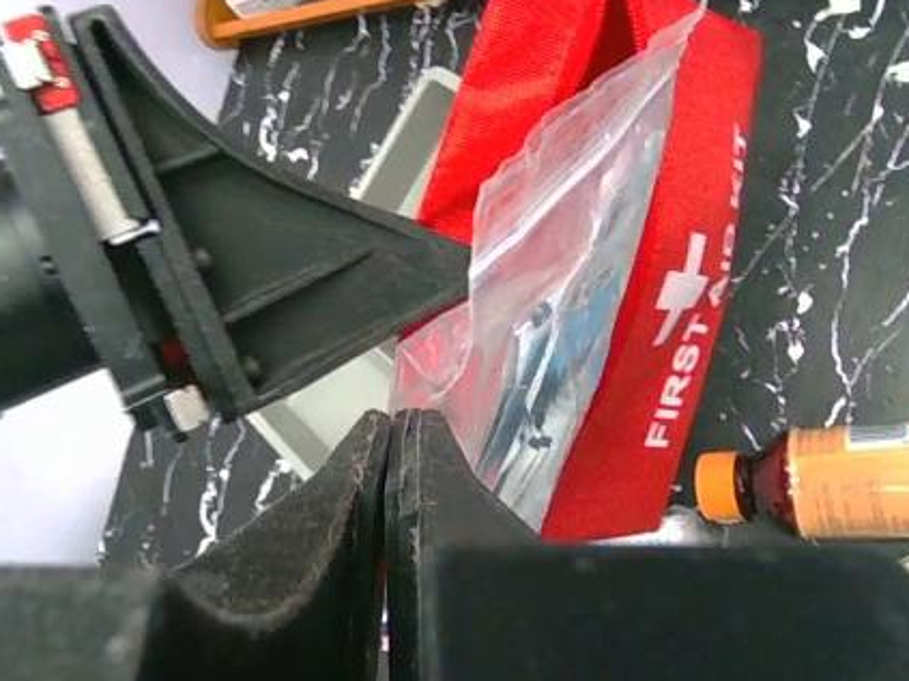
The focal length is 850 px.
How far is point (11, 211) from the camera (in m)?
0.185
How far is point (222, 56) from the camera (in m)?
0.632
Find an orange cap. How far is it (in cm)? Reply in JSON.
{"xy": [718, 503], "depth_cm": 34.7}
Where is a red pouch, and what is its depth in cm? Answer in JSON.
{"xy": [570, 11], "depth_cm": 21.5}
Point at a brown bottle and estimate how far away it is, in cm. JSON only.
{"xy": [841, 482], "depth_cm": 31.3}
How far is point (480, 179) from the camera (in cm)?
23.0
